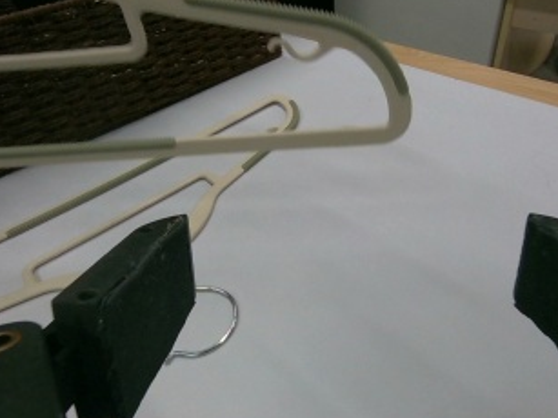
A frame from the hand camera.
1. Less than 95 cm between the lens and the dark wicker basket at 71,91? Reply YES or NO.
YES
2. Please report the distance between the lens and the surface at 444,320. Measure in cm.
21.6 cm
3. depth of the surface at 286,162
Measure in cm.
35.3 cm
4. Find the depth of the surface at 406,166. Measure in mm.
323 mm
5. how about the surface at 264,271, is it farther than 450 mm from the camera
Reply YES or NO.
NO
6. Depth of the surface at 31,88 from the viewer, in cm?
37.5 cm
